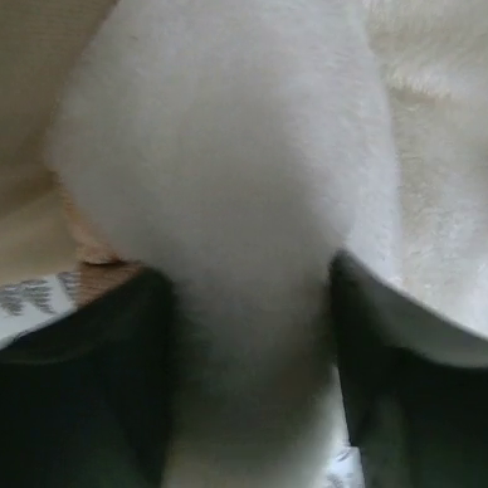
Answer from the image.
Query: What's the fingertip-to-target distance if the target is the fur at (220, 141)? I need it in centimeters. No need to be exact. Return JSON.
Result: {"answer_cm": 4}
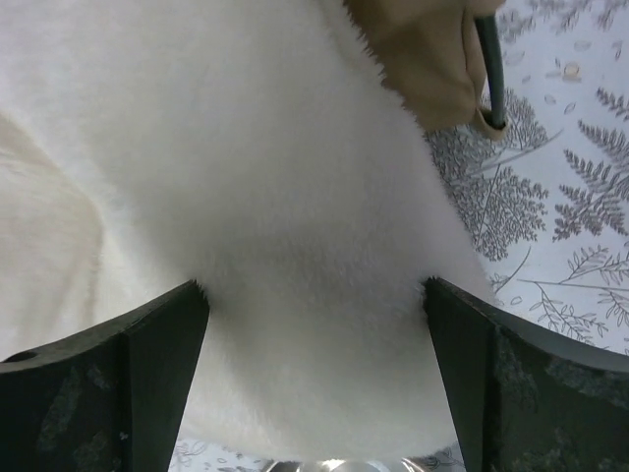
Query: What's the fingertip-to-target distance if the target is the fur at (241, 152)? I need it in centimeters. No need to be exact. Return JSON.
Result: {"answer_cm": 6}
